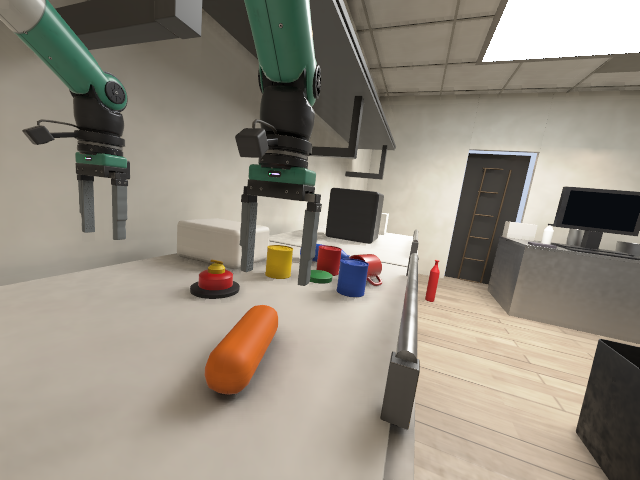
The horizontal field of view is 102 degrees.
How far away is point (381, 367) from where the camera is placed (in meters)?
0.421

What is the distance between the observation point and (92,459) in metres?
0.239

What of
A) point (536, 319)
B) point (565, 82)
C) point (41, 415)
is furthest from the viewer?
point (565, 82)

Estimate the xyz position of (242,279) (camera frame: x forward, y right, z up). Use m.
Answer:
(0.753, -0.226, -0.115)

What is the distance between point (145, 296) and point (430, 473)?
1.354 m

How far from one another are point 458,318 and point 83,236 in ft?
10.184

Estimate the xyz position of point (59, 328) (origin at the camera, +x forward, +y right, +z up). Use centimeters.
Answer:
(42.7, -43.1, -14.6)

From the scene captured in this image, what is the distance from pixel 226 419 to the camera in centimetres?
29.5

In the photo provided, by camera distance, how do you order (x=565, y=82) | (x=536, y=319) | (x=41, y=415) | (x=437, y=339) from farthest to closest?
1. (x=565, y=82)
2. (x=536, y=319)
3. (x=437, y=339)
4. (x=41, y=415)

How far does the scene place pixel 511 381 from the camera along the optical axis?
1.813m

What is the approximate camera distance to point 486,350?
2.192 meters

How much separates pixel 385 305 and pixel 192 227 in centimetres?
65.7

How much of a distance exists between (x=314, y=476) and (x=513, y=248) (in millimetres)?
3846

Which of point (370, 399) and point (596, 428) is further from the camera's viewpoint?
point (596, 428)

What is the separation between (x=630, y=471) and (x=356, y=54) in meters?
2.159

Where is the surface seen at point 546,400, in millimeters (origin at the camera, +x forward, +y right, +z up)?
(1660, 1455, -1031)

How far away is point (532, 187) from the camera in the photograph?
378.3cm

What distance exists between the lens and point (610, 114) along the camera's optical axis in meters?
3.401

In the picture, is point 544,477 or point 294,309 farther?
point 544,477

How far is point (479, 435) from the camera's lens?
134.0 cm

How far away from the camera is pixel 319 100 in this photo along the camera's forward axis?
180.4 centimetres

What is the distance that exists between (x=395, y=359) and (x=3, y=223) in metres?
0.919

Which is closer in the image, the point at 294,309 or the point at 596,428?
the point at 294,309
